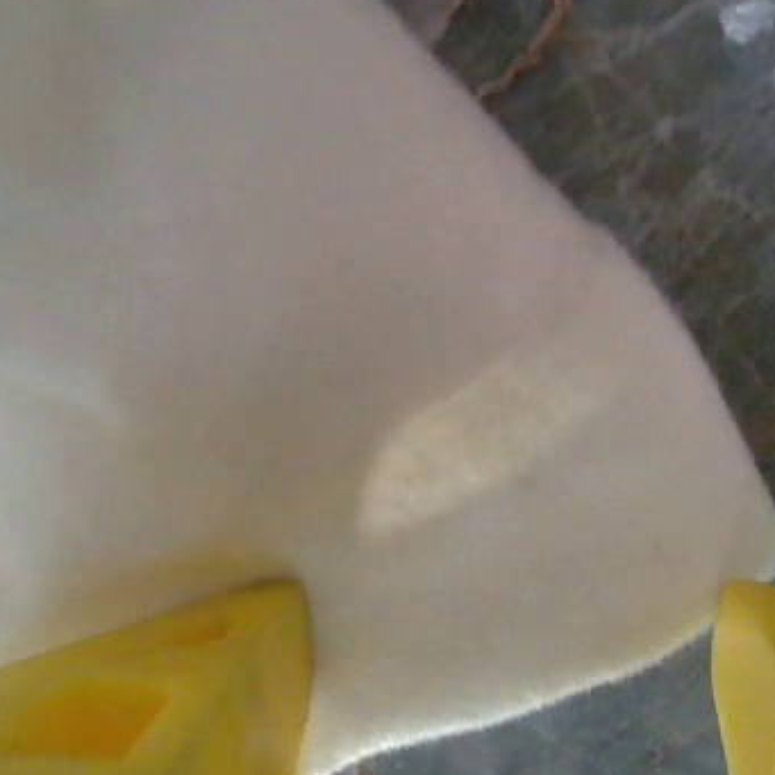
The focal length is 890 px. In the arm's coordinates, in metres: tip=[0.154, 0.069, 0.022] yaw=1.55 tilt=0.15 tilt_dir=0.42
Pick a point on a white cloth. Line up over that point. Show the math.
White cloth: at (173, 296)
Spot straight below the gripper: (512, 614)
Offset right in the picture ~ -0.029 m
Offset up in the picture ~ 0.038 m
Picture right, in the arm's axes = (cos(yaw), sin(yaw)) = (cos(1.55), sin(1.55)) = (0.021, 1.000)
Picture up, in the arm's axes = (-sin(yaw), cos(yaw)) = (-1.000, 0.021)
Move = offset right * picture right + offset up * picture up = -0.029 * (0.021, 1.000) + 0.038 * (-1.000, 0.021) = (-0.039, -0.028) m
Target = tip + move = (0.154, 0.069) + (-0.039, -0.028) = (0.115, 0.041) m
Distance to move = sqrt((-0.039)**2 + (-0.028)**2) = 0.048 m
Lined up already (within 0.02 m)? 0.048 >= 0.02, so no
